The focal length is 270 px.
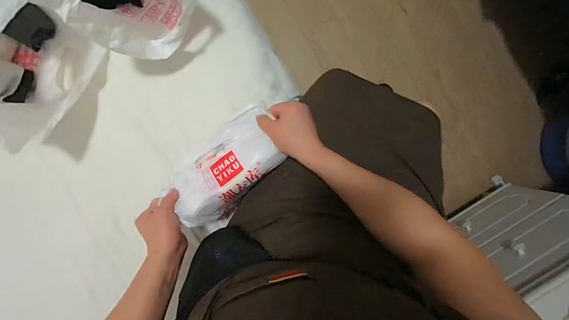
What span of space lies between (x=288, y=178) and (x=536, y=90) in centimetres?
108.5

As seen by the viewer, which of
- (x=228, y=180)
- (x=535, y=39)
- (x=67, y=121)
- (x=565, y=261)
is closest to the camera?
(x=228, y=180)

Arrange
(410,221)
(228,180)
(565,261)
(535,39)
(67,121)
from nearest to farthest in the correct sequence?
(410,221)
(228,180)
(67,121)
(565,261)
(535,39)

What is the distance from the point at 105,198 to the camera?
48.1 cm

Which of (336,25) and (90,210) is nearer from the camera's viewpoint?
(90,210)

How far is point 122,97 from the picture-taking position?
0.472 m

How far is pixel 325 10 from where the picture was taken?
2.998 ft

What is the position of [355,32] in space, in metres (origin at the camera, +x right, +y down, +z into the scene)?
(0.247, -0.443, 0.928)

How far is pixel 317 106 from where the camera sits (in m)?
0.480

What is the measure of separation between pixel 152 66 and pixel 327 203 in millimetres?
378

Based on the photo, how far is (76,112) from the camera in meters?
0.463

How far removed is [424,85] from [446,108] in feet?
0.394

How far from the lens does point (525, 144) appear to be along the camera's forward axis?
3.516ft

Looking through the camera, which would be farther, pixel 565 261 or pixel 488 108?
pixel 488 108

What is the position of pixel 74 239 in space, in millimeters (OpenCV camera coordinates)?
(-365, 138, 467)

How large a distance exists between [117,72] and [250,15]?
253 mm

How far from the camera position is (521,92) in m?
0.935

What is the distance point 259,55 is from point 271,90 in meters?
0.066

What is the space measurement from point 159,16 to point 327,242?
437mm

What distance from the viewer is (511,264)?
0.678m

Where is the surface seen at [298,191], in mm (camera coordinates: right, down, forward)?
(21, 49, 414)

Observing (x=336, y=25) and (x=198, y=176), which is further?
(x=336, y=25)

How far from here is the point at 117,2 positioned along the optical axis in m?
0.449
